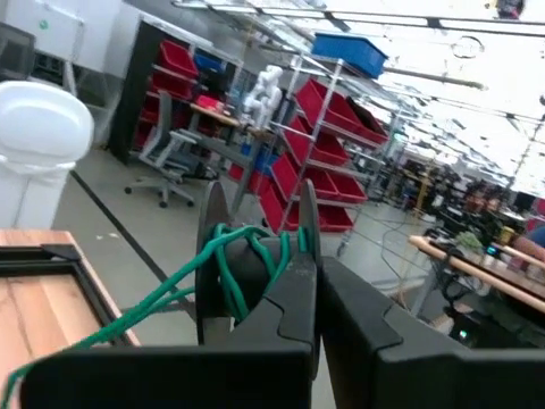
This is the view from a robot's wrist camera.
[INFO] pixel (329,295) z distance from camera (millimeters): 84
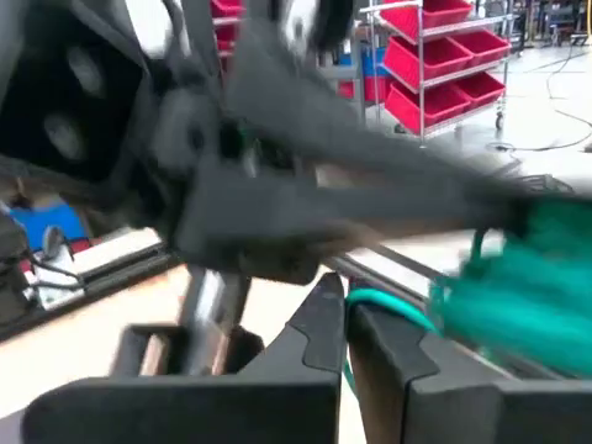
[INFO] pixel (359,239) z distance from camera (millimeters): 105
